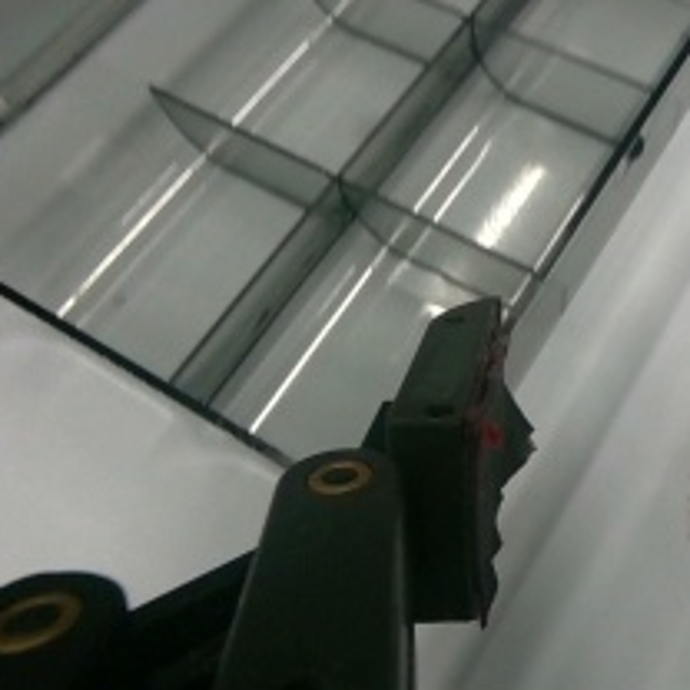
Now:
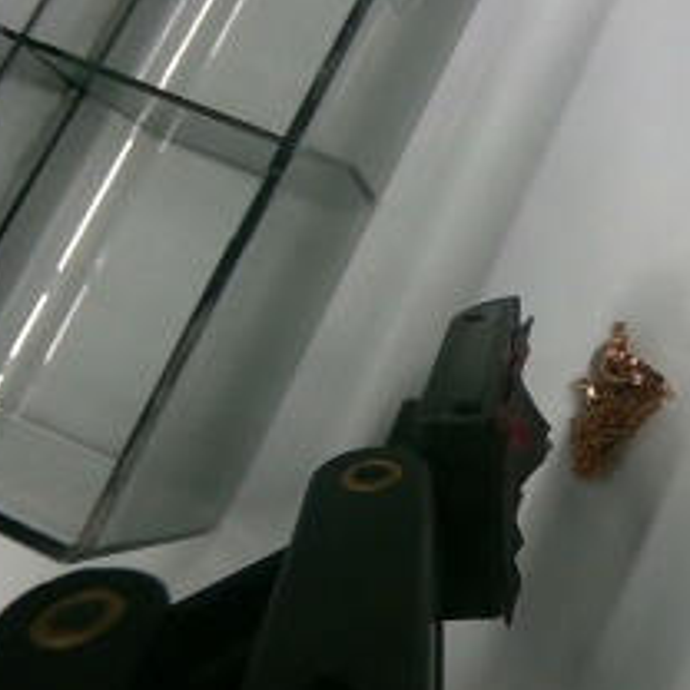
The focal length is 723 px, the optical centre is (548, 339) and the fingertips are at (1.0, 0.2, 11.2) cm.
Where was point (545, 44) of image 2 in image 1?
[688, 218]
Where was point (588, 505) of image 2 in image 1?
out of view
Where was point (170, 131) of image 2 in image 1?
[412, 252]
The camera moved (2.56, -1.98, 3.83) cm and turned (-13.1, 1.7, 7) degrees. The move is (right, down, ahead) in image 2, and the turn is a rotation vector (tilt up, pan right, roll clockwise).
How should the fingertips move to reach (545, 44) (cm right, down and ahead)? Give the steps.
In image 1: (688, 218)
Lens distortion: small
Without the rotation = (688, 218) rotated by (13.1, -1.7, -7) degrees = (648, 23)
Disparity in x = 648 - 545 = 103 px
Pixels from centre = 648 - 548 = 100 px
Depth = (focal length * move right - pixels from centre * move ahead) / disparity = (723 * 2.56 - 100 * 3.83) / 103 = (1850.88 - 383) / 103 = 1467.88 / 103 = 14.3 cm
Right of the camera = (x - centre x) * depth / focal length = (545 - 548) * 14.3 / 723 = -0.1 cm
Down from the camera = (y - centre y) * depth / focal length = (44 - 339) * 14.3 / 723 = -5.8 cm
Offset = (right, down, depth) - fingertips = (-0.1, -5.8, 14.3) - (1.0, 0.2, 11.2) = (-1.1, -6.0, 3.1) cm
Between the fingers? no
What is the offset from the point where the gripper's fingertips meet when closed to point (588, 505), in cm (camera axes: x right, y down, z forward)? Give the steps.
In image 1: out of view, so can't triangulate
Depth by eye ~ 12.7 cm
Right of the camera = (x - centre x) * depth / focal length = (588 - 548) * 12.7 / 723 = 0.7 cm
Down from the camera = (y - centre y) * depth / focal length = (505 - 339) * 12.7 / 723 = 2.9 cm
Offset = (right, down, depth) - fingertips = (0.7, 2.9, 12.7) - (1.0, 0.2, 11.2) = (-0.3, 2.7, 1.5) cm
Between the fingers? no
